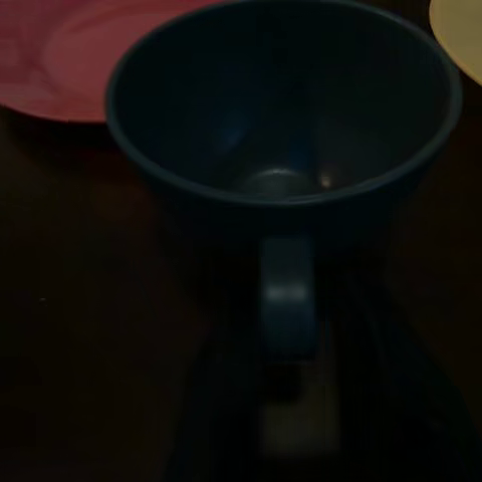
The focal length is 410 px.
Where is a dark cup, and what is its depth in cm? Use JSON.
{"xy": [282, 123], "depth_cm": 16.8}
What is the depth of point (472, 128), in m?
0.205
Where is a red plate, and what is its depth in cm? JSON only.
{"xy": [41, 57], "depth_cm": 23.9}
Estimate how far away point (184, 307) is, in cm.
14.6
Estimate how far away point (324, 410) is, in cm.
11.7
